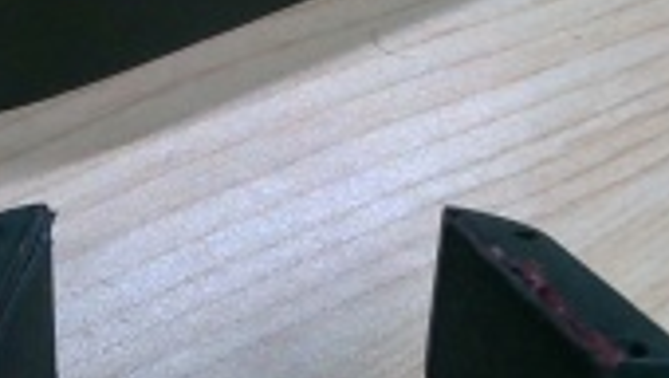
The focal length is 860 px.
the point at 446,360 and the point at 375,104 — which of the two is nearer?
the point at 446,360

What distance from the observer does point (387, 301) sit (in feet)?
0.430

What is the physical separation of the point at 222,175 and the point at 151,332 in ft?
0.098

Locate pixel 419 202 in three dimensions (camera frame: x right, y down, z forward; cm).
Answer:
(1.3, 0.2, 14.2)

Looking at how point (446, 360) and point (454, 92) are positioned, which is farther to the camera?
point (454, 92)

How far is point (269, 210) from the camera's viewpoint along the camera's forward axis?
135mm

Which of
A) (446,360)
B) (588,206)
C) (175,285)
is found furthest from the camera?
(588,206)

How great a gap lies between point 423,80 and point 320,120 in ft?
0.070

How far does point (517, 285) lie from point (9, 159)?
0.082m

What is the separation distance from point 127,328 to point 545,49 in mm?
95

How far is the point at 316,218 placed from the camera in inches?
5.36

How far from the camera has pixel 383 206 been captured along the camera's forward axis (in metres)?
0.140

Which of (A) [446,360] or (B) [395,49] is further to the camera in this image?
(B) [395,49]

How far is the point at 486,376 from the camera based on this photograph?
0.297 feet

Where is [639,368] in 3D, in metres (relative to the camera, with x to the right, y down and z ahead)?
(0.023, 0.014, 0.073)

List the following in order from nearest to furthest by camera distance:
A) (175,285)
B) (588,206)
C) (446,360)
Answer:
1. (446,360)
2. (175,285)
3. (588,206)

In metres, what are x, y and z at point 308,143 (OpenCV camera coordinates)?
(-0.005, -0.007, 0.144)

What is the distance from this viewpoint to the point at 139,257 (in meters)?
0.125

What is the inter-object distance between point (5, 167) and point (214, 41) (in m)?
0.044

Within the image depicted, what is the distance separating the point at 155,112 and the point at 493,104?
5.9 cm

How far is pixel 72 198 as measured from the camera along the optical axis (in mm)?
128

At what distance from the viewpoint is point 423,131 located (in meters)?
0.151

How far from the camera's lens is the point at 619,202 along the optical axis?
15.1cm
